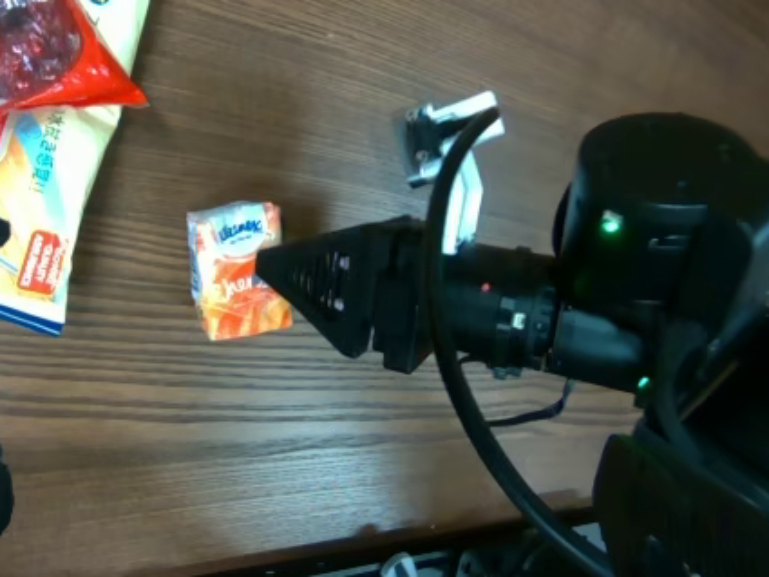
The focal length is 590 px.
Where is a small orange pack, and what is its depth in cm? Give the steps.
Pixel: (243, 310)
Edge pixels: (231, 205), (245, 335)
Size in pixels = √((245 - 231)² + (335 - 205)²) = 131 px
Real size ≈ 7.5 cm
Depth = focal length · real size / size in pixels = 590 · 7.5 / 131 = 33.8 cm
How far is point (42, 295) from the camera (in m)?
0.269
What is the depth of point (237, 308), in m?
0.333
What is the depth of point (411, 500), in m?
0.460
